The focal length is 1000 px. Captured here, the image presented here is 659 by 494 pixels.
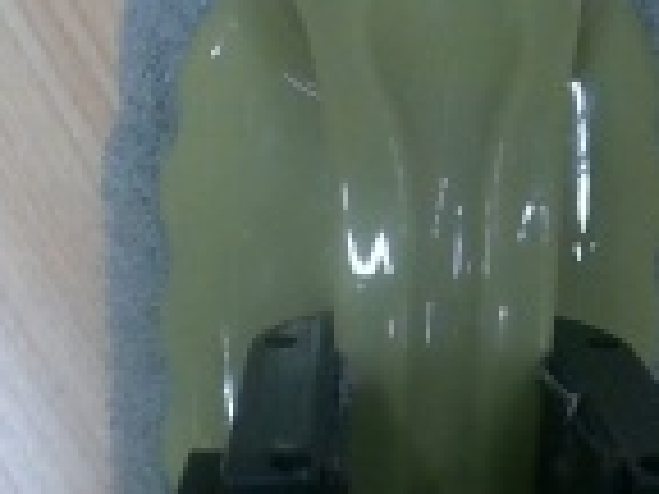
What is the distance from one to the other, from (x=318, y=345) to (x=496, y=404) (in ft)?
0.06

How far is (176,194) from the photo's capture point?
0.358 ft

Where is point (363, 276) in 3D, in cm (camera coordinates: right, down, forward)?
(0.3, 0.3, 9.3)

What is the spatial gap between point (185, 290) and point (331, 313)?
20 mm

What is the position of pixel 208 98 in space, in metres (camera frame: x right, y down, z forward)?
(-0.012, -0.015, 0.104)

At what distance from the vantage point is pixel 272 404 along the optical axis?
3.32 inches

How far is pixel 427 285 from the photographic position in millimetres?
92

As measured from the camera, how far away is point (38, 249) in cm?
18.3

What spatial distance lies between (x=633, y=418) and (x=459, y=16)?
4.0cm

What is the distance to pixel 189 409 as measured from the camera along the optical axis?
0.375ft

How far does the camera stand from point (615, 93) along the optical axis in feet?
0.36

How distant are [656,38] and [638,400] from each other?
4.8cm

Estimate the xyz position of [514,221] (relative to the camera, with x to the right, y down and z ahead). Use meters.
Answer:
(0.017, -0.002, 0.093)

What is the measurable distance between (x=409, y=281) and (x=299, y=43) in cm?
2.6

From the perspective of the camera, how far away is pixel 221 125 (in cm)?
10.4

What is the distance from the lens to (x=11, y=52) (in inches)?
7.21

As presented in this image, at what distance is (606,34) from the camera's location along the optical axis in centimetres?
10.7

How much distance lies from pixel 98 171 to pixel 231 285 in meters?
0.09

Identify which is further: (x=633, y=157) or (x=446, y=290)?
(x=633, y=157)
